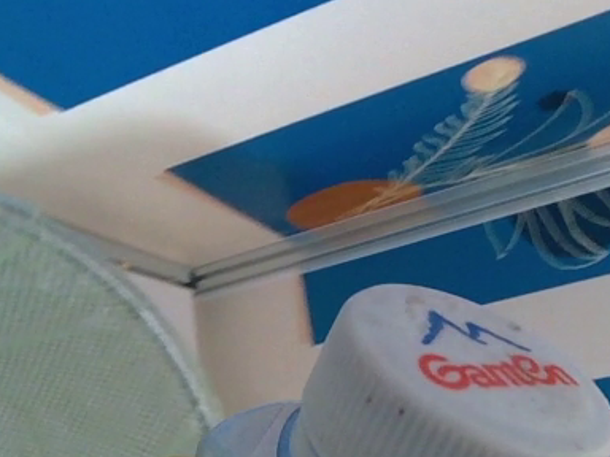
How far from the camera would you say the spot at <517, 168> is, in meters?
0.71 meters

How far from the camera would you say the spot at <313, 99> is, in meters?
0.52 meters

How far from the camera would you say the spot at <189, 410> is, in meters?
0.27 meters

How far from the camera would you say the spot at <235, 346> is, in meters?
0.84 meters

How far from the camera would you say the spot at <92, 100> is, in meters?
0.48 meters

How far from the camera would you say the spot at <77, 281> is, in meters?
0.24 meters

